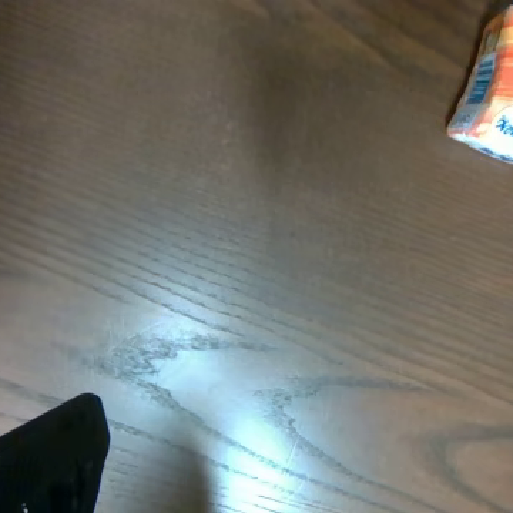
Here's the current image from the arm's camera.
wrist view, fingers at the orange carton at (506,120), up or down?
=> up
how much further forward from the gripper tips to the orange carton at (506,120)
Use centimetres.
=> 18.8 cm
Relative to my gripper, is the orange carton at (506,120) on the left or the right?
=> right
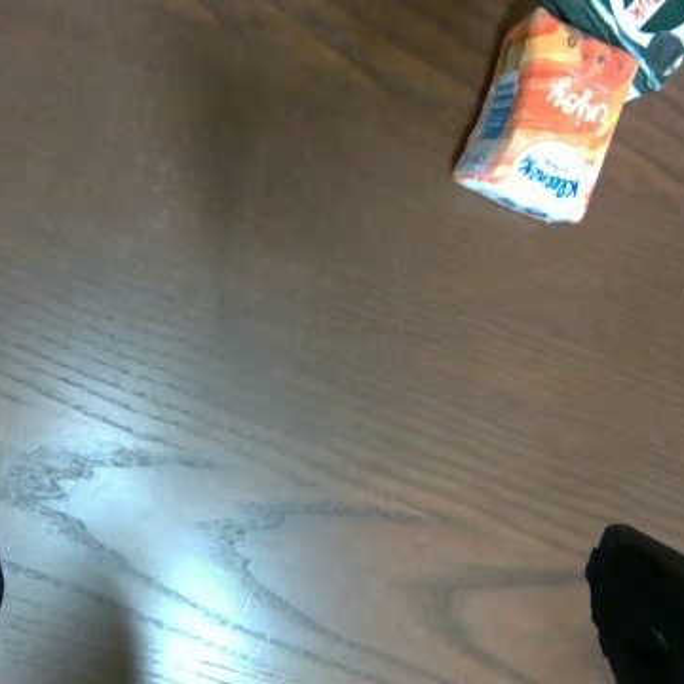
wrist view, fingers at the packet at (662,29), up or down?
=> up
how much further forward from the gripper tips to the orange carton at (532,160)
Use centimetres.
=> 18.8 cm
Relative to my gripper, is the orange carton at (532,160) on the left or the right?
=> right
